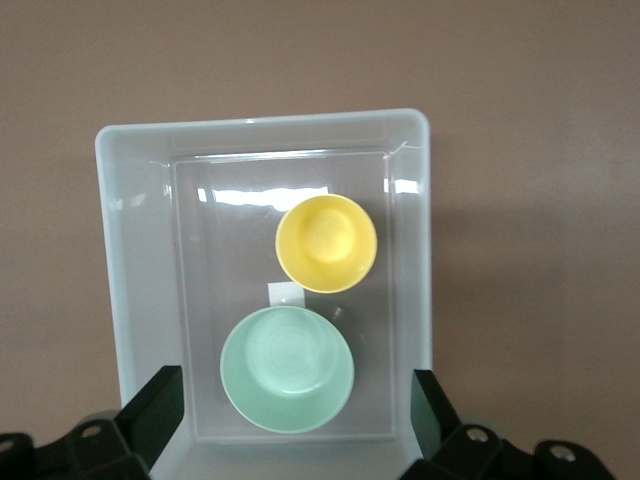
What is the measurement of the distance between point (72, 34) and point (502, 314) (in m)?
0.504

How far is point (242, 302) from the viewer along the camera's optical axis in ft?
1.292

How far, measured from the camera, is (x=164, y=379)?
0.136m

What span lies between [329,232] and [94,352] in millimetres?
278

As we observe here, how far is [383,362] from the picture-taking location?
394mm

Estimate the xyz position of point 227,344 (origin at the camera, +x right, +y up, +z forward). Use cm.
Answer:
(-8.7, -9.1, 35.2)

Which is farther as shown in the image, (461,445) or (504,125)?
(504,125)

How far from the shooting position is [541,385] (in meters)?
0.389

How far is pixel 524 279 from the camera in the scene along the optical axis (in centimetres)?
38.0

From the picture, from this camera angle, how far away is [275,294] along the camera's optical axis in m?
0.392

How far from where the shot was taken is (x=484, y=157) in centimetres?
37.0

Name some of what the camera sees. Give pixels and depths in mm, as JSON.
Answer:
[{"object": "cup", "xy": [327, 243], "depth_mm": 379}, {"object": "bowl", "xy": [287, 369], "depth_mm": 397}]

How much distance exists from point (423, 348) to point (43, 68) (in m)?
0.442

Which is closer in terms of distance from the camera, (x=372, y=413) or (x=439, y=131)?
(x=439, y=131)

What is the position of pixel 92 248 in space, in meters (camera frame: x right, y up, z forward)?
(-0.236, -0.004, 0.394)

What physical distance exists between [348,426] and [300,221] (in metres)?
0.221

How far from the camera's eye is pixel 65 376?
407 mm

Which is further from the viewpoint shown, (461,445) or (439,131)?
(439,131)
